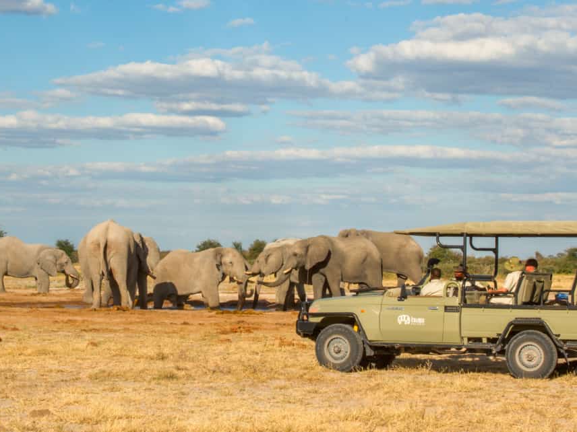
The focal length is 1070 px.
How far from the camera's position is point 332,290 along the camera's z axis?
34.7 meters

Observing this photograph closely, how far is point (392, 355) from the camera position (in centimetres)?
1815

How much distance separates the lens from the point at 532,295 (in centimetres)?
1649

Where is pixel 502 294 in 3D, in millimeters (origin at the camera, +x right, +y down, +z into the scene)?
(3361, 1234, 16658)

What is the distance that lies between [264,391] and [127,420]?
331cm

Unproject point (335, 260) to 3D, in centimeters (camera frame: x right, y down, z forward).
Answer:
(154, 147, 3491)

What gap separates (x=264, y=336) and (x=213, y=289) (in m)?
11.2

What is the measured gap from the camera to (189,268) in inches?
1407

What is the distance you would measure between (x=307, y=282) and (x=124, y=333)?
459 inches

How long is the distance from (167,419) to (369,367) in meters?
6.15

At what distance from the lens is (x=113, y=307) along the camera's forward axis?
112ft

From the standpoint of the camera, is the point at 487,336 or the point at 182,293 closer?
the point at 487,336

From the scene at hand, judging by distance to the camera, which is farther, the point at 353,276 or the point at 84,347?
the point at 353,276

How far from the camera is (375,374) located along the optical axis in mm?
17065

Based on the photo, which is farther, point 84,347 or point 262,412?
point 84,347

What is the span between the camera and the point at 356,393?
1472 cm

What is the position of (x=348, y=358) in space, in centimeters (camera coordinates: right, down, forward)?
(96, 231, 1718)

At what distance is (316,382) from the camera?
52.5ft

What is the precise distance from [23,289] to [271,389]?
40.5 m

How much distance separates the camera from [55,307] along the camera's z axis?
36042 millimetres

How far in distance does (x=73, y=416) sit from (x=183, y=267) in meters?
23.2

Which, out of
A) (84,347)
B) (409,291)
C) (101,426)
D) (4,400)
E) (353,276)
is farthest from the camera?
(353,276)

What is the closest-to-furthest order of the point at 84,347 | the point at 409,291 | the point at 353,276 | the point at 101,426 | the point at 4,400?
the point at 101,426
the point at 4,400
the point at 409,291
the point at 84,347
the point at 353,276
